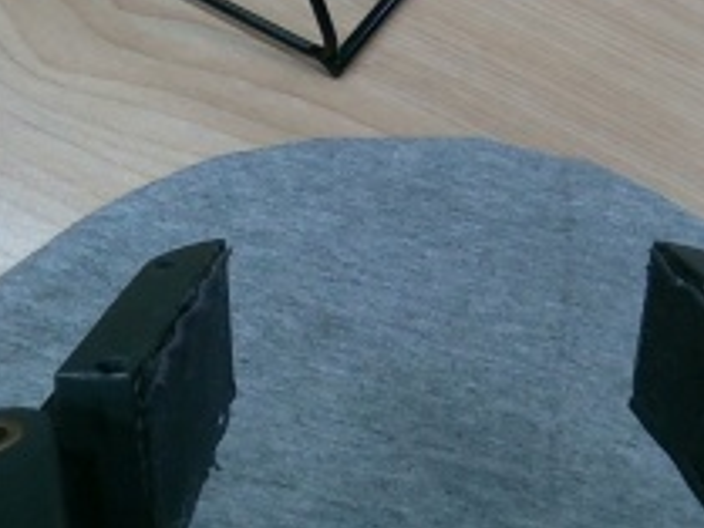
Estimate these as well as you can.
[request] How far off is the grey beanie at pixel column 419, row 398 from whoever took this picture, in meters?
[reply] It's about 0.143 m away.
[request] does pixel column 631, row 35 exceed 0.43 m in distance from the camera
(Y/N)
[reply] N
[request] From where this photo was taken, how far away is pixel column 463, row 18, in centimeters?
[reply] 19.6 cm, roughly.
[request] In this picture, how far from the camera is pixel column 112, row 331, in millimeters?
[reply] It's about 75 mm away.
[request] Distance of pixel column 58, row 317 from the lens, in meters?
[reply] About 0.142 m.
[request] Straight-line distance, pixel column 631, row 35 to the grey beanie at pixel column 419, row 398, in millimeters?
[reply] Looks like 124 mm.
